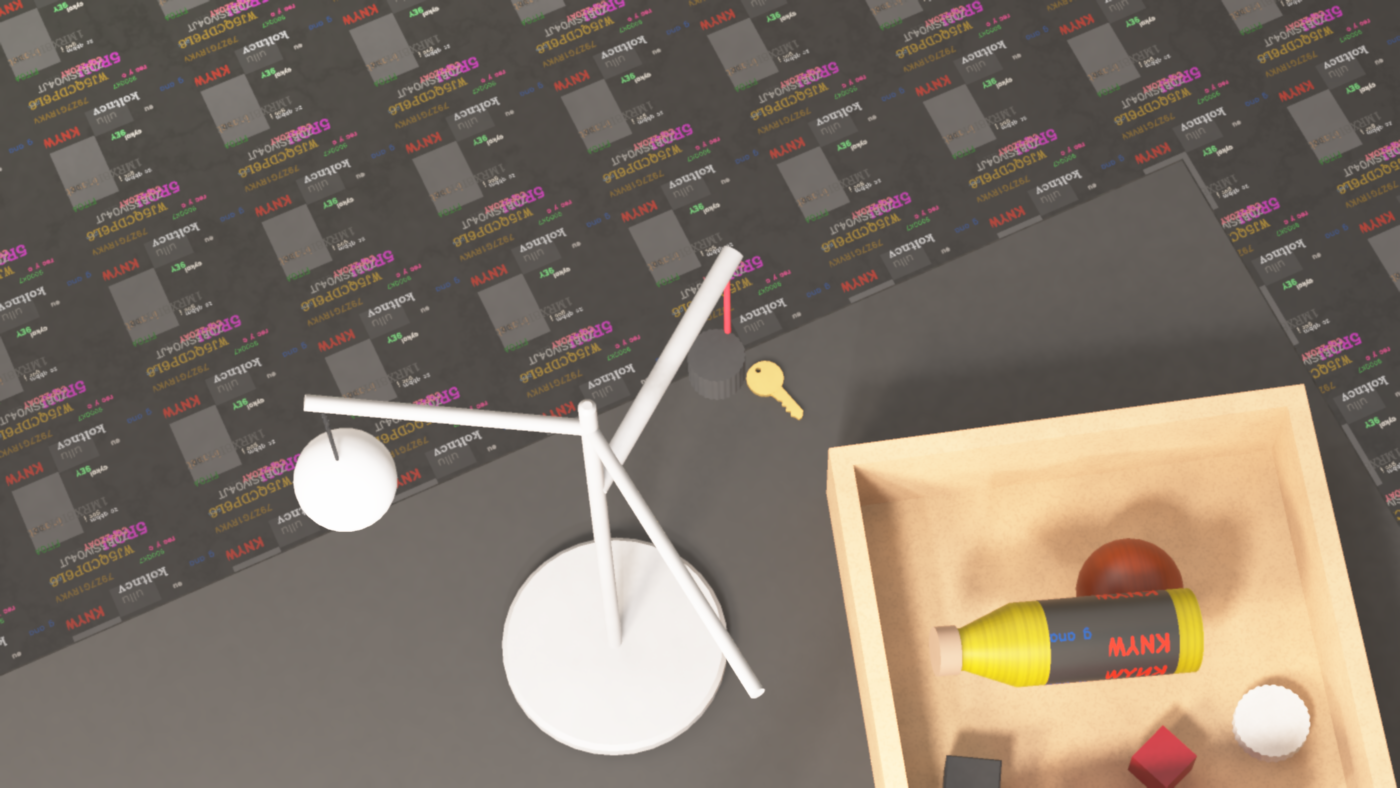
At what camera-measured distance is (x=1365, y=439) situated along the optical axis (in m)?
3.103

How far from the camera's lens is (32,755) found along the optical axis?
211.7 cm

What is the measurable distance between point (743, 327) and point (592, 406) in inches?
54.35

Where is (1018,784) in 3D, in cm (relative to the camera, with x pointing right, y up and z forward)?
(19.7, -24.1, 209.7)

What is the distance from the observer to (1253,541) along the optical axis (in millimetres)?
2158

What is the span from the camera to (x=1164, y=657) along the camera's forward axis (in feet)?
6.673

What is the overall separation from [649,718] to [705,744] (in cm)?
3.9

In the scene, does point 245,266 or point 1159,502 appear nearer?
point 1159,502

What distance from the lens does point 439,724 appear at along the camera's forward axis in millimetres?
2121

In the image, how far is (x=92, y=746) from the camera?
2119 mm

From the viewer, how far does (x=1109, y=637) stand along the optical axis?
2025mm

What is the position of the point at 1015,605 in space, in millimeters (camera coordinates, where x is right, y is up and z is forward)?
(189, -127, 2034)

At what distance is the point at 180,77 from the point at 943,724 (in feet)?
4.670

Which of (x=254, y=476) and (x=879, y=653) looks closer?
(x=879, y=653)

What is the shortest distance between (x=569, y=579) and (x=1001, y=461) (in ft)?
0.925

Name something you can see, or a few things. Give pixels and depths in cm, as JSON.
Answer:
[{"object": "cube", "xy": [1162, 760], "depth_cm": 207.2}, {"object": "ball", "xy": [345, 480], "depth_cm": 184.8}]

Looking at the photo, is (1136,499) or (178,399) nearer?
(1136,499)

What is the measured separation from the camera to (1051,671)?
202.5cm
